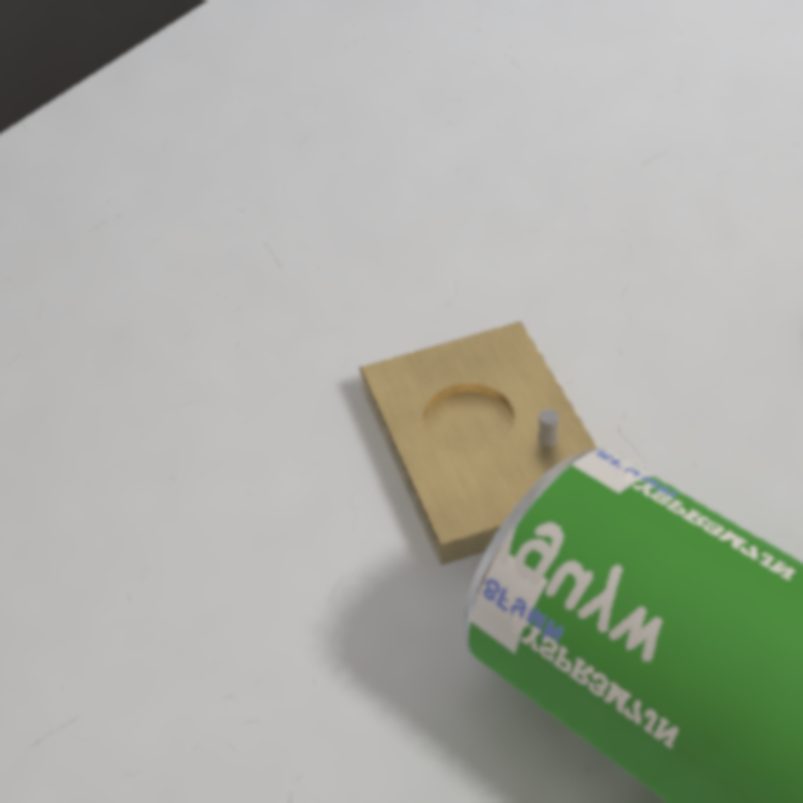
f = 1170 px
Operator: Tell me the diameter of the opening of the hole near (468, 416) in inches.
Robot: roughly 1.3 in
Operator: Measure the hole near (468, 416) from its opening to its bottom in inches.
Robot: roughly 0.2 in
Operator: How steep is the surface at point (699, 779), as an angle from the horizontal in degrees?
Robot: roughly 73 deg
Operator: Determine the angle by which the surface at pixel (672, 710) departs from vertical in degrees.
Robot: roughly 37 deg
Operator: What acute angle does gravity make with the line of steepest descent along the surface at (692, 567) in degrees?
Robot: roughly 90 deg
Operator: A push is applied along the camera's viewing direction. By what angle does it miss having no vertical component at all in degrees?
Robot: roughly 48 deg
